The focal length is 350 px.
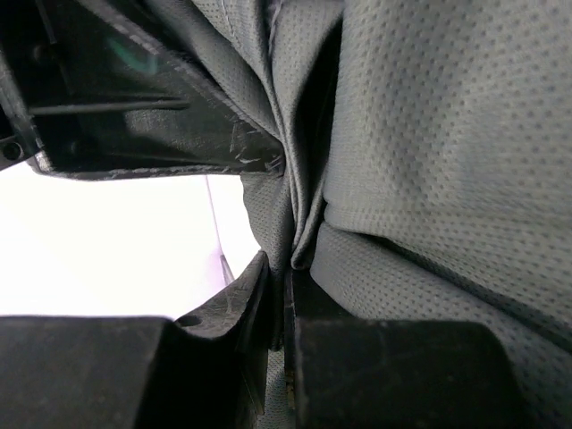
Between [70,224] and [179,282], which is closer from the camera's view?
[70,224]

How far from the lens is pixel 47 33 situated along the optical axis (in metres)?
0.107

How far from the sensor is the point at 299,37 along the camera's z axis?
8.2cm

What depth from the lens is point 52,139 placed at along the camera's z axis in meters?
0.114

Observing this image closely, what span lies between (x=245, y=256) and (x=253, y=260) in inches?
8.11

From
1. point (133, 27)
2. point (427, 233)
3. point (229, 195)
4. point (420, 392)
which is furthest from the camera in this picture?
point (229, 195)

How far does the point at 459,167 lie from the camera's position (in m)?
0.060

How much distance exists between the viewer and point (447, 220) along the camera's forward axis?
0.210 ft

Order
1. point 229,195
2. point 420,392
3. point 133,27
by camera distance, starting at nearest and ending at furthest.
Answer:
point 420,392, point 133,27, point 229,195

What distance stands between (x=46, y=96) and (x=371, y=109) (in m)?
0.103

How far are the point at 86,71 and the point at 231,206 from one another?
0.238m

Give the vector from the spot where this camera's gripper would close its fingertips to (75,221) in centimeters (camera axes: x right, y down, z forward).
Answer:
(-30.2, -0.6, 34.2)

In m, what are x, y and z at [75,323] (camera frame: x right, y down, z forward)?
(-0.021, 0.011, 0.034)

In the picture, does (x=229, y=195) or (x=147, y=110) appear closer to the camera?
(x=147, y=110)

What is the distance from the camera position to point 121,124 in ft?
0.383

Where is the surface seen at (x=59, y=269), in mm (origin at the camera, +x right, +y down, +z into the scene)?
(-335, 81, 498)

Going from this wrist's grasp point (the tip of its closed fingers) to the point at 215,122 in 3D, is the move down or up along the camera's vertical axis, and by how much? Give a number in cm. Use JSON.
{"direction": "up", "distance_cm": 4.7}

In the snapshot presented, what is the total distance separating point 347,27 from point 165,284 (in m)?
0.559

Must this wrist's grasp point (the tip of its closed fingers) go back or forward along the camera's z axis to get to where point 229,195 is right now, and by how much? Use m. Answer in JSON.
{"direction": "forward", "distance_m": 0.195}

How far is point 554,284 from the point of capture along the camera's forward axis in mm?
49

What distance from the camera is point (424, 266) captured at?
2.91 inches

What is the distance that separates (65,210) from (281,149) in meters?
0.485

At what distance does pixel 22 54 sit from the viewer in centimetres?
10.2

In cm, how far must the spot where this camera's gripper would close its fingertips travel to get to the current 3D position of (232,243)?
26.8

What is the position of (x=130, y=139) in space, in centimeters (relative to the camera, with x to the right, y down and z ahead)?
(-5.6, -2.5, 11.9)

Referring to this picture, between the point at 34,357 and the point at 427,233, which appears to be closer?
the point at 34,357

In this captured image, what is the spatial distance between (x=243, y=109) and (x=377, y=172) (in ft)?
0.165
